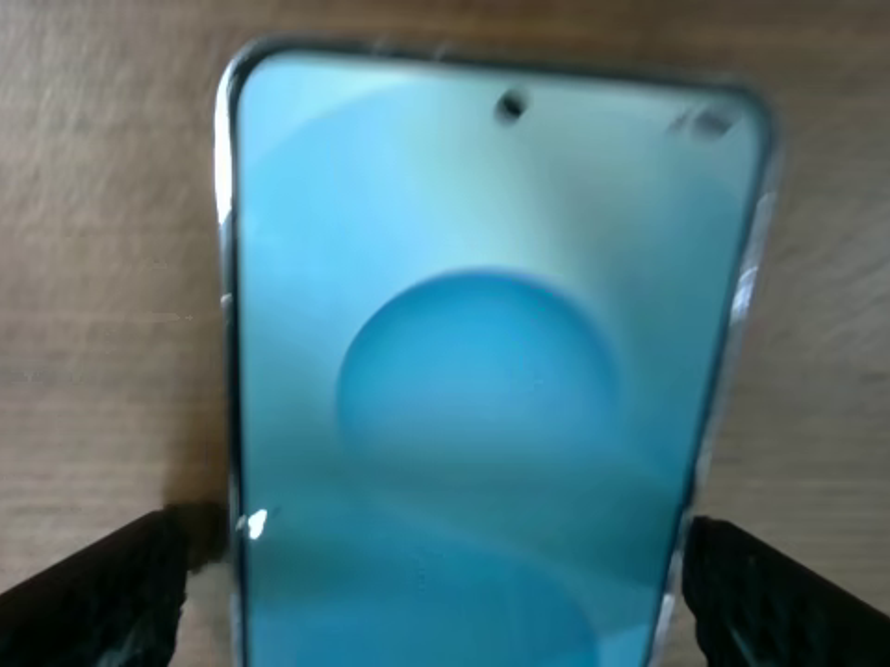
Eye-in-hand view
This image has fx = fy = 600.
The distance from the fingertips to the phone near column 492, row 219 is 2.0 in.
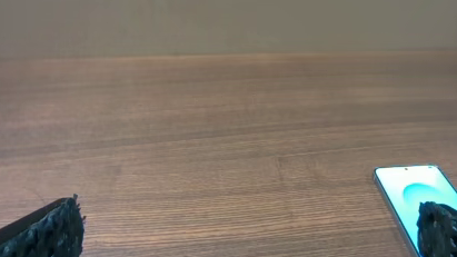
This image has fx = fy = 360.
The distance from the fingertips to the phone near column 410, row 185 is 11.6 in.
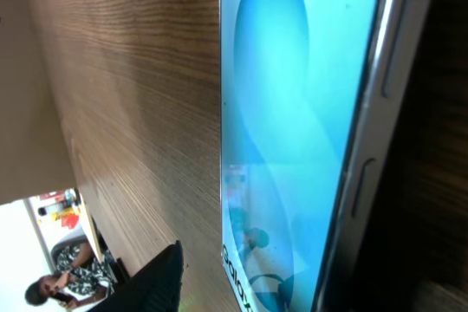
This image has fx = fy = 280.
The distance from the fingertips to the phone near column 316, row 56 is 2.7 in.
